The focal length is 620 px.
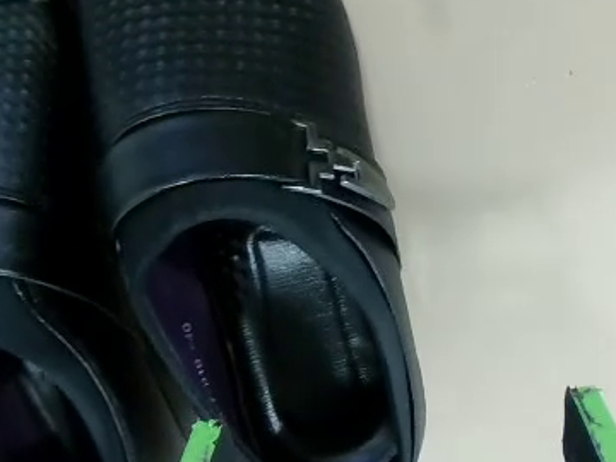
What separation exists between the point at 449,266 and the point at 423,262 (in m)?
0.011

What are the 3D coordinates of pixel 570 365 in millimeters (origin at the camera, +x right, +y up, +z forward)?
(119, -63, 266)

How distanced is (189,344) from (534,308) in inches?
6.17

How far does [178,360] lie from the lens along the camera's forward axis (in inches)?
6.75

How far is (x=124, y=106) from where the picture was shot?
0.560ft

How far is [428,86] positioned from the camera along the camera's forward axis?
238mm

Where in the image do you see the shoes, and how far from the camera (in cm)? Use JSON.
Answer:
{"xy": [233, 14], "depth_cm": 17.9}

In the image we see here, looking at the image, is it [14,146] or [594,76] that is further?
[594,76]

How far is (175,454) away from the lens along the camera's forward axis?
0.221m

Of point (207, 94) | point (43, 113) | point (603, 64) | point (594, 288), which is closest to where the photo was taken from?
point (207, 94)

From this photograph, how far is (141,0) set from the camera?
0.178 m

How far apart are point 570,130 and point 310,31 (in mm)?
122

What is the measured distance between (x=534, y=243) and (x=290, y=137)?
0.135 meters

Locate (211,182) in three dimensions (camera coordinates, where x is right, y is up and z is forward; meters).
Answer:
(-0.024, 0.012, 0.155)

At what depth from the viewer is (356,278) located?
0.168m

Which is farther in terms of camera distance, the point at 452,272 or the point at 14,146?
the point at 452,272

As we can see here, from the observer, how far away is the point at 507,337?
263mm

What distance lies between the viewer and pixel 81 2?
18.9 centimetres
